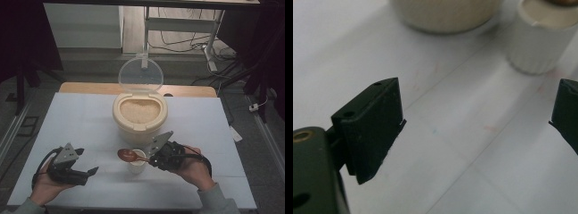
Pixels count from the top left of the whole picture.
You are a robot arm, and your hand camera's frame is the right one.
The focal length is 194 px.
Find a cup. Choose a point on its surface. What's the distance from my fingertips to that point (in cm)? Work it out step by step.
Where the fingertips would meet: pixel (473, 98), depth ~ 10.8 cm
Cup: pixel (541, 40), depth ~ 18.7 cm
Forward = object depth - fingertip depth = 18.7 - 10.8 = 7.9 cm
Right of the fingertips ~ 6.9 cm
Down from the fingertips ~ -6.0 cm
Total distance = sqrt(forward**2 + right**2 + down**2) = sqrt(7.9**2 + 6.9**2 + (-6.0)**2) = 12.1 cm
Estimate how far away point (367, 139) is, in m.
0.071
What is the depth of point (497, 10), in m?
0.269
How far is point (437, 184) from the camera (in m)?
0.174
